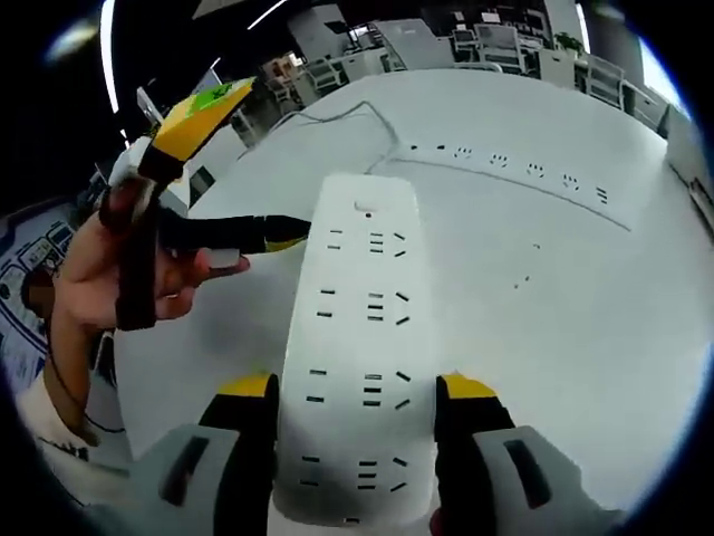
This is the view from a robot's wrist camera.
Has the surface at [341, 70] got more than 1000mm of space between it and the camera?
Yes
Camera-to-surface at [480, 181] range?
191mm
i need the depth for the surface at [208, 286]
243mm
How far off is the surface at [529, 276] from whoever took this picture?
128mm
how far between the surface at [529, 276] and the surface at [307, 286]
143mm
hey which is further back, the surface at [409, 428] or the surface at [366, 180]
The surface at [366, 180]
